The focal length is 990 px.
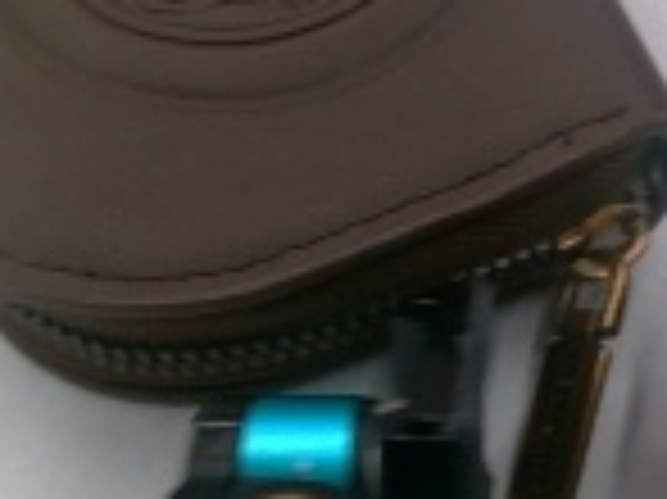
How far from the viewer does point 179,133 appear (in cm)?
10.8

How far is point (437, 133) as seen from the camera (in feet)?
0.341

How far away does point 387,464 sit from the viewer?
2.98 inches

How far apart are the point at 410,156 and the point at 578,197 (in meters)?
0.018

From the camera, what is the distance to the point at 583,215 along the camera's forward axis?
0.104m

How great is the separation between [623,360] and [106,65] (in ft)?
0.219

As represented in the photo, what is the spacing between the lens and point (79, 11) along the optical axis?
0.119 m

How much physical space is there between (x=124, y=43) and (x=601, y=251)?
57mm

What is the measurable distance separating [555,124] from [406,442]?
43mm

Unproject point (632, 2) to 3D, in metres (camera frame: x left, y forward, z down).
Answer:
(-0.045, 0.148, -0.037)

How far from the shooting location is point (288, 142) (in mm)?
106

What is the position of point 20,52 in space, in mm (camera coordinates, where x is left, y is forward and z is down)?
(33, 118, -21)

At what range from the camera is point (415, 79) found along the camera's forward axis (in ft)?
0.353

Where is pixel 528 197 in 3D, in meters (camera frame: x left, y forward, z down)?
(-0.020, 0.101, -0.005)

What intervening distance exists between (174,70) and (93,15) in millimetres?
13

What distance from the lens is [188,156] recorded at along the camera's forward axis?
10.6 centimetres

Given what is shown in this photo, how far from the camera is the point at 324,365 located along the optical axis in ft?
0.344

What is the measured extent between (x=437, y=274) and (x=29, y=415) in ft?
0.176
